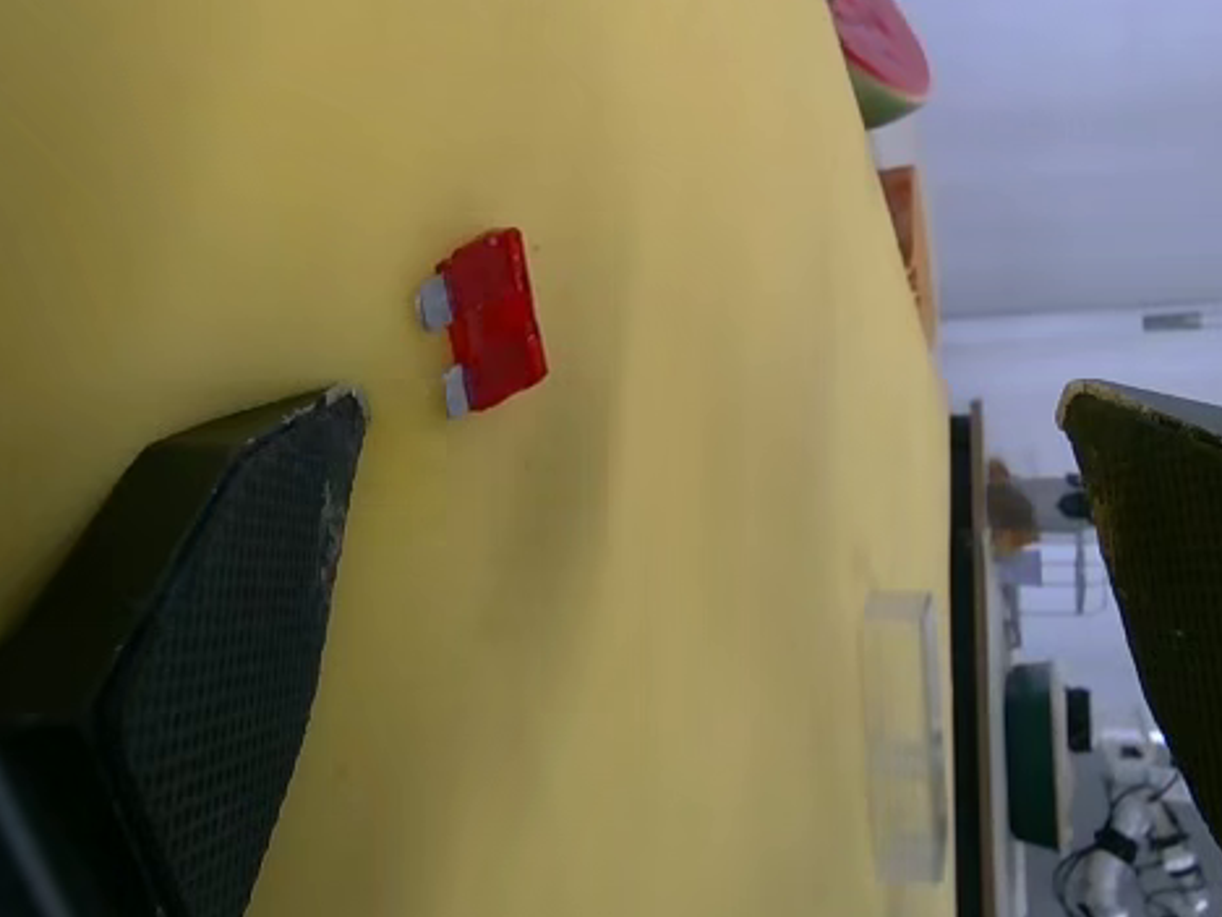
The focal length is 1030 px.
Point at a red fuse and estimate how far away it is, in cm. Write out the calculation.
Position in the image: (476, 296)
Edge pixels: (463, 247), (504, 399)
Apparent span = sqrt((504 - 463)**2 + (399 - 247)**2) = 157 px
Real span ~ 1.8 cm
Depth = focal length * real span / apparent span = 1030 * 1.8 / 157 = 11.8 cm
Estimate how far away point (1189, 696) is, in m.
0.078
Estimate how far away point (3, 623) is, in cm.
6.4
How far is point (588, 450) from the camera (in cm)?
14.5
